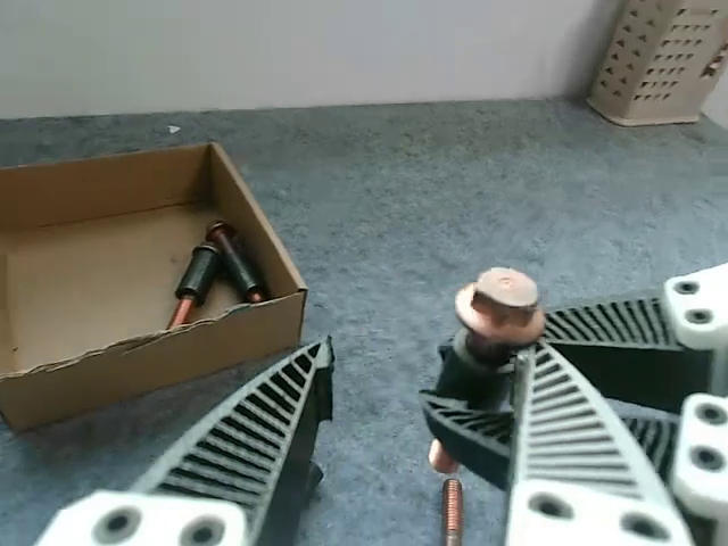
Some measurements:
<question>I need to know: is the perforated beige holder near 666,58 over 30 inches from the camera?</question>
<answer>nope</answer>
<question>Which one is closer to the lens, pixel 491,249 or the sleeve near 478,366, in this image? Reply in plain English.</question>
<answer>Going with the sleeve near 478,366.</answer>
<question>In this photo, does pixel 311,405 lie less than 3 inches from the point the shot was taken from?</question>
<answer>nope</answer>
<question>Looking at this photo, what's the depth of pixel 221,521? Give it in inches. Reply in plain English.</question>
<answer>It's about 2.9 inches away.</answer>
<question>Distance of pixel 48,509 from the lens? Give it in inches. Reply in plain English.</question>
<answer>Depth: 9.1 inches.</answer>
